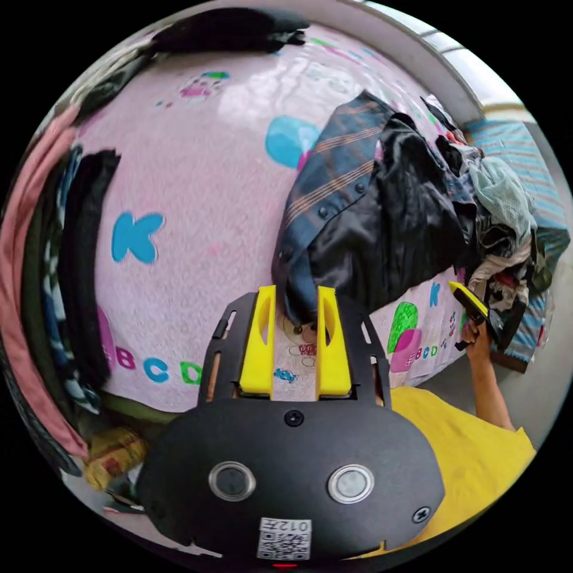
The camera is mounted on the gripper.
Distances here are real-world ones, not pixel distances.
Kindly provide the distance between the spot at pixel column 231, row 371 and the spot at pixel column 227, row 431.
2.8 centimeters.
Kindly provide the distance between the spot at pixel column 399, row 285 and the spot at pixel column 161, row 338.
41.3 centimeters.
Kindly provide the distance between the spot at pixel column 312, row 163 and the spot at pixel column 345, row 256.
15.8 centimeters.
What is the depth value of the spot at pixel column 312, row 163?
21.2 centimeters.
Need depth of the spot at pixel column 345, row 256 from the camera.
26.4 centimeters.
